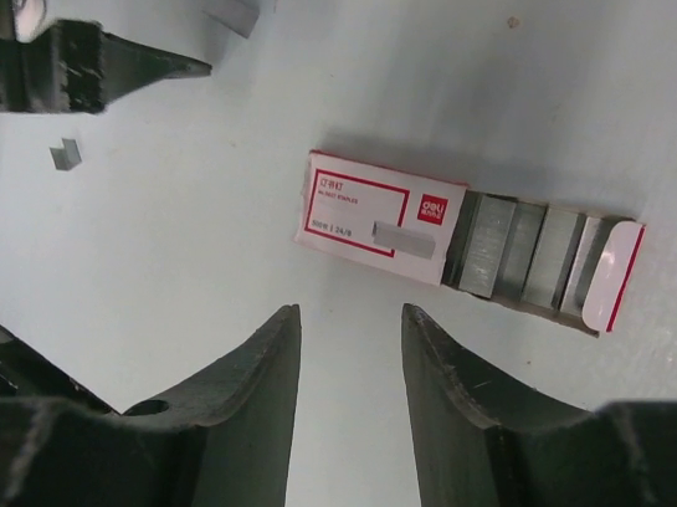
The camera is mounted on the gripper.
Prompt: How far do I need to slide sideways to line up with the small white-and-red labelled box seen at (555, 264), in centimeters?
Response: 7.0cm right

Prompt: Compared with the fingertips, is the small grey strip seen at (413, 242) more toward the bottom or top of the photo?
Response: top

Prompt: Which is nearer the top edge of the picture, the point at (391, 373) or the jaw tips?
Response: the jaw tips

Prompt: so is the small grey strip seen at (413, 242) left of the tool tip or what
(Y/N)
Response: N

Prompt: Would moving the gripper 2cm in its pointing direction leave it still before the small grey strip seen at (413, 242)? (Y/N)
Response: Y

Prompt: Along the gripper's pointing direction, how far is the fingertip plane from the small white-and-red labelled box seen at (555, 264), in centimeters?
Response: 2.2cm

